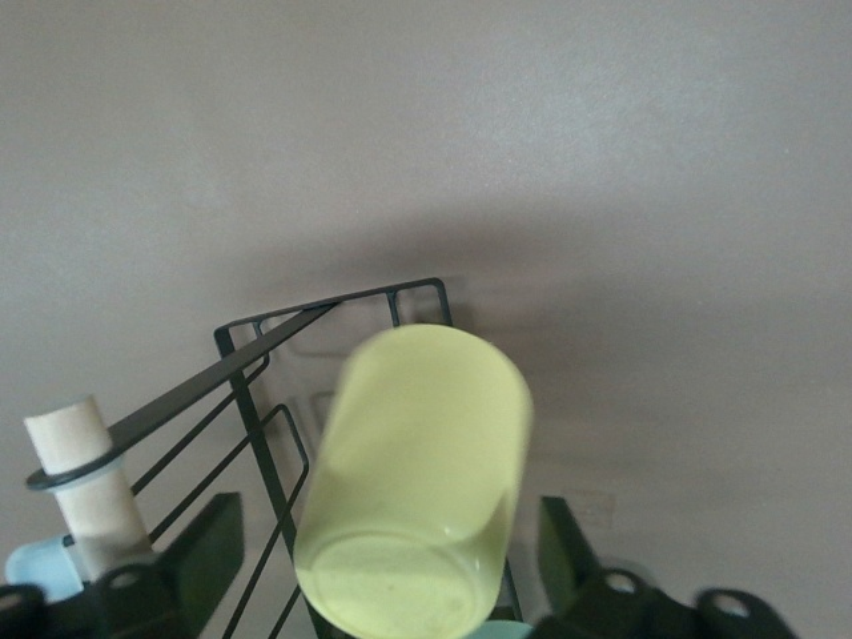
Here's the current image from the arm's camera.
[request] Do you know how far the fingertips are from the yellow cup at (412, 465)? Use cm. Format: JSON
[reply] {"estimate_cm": 2.3}
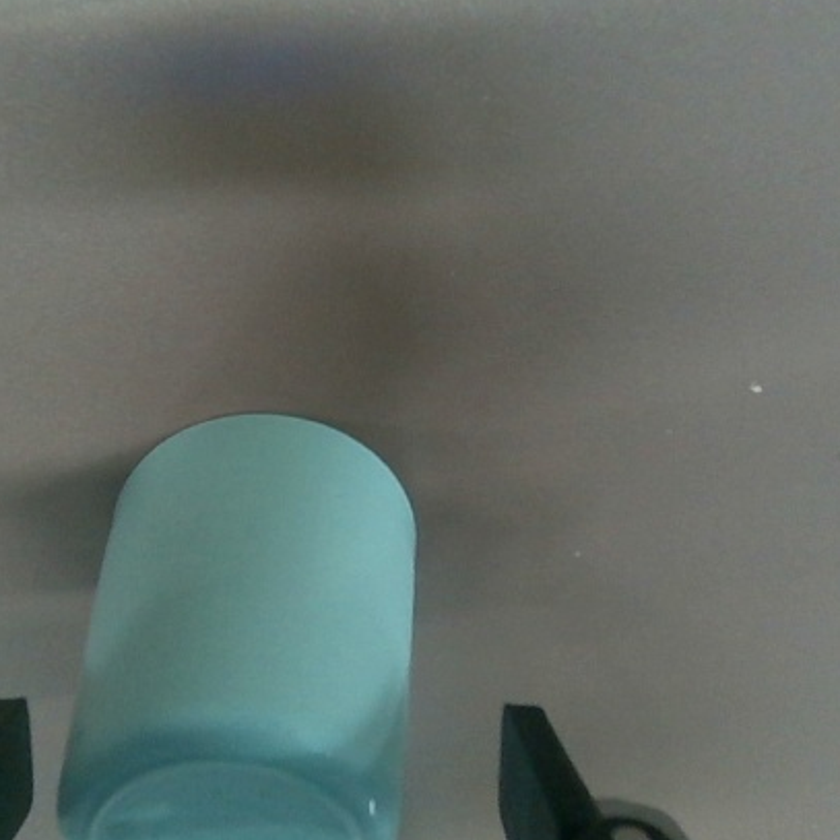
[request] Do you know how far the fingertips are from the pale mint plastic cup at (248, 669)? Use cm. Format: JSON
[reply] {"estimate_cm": 4.5}
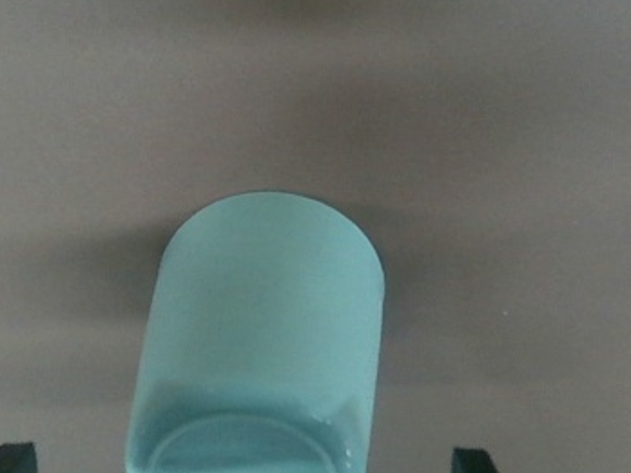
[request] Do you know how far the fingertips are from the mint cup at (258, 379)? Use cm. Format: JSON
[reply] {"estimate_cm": 2.5}
